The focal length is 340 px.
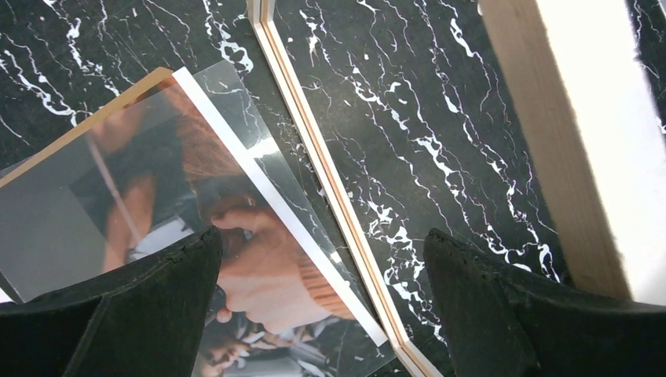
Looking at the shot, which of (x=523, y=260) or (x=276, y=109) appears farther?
(x=523, y=260)

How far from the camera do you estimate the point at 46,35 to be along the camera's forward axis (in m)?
0.337

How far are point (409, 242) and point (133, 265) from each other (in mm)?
364

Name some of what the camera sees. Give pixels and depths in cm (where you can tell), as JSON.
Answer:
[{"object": "tan backing board", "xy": [86, 118], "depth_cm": 34.8}, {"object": "clear sheet", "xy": [236, 94]}]

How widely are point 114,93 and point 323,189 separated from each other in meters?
0.244

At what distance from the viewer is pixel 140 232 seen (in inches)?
14.21

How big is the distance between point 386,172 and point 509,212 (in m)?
0.180

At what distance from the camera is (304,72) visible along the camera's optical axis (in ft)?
1.270

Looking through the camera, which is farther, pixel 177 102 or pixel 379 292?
pixel 379 292

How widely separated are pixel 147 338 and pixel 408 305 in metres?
0.387

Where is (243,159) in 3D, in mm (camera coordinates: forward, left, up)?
(377, 92, 35)

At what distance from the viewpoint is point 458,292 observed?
11.0 cm

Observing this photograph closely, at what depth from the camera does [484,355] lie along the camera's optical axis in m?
0.092

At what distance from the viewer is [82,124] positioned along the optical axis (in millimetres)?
345

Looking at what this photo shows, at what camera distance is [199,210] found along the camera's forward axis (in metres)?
0.370

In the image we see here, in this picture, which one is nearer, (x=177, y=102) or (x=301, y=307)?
(x=177, y=102)

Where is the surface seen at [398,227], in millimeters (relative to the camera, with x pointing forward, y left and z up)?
(419, -88, -44)

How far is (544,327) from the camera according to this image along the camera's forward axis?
0.220ft
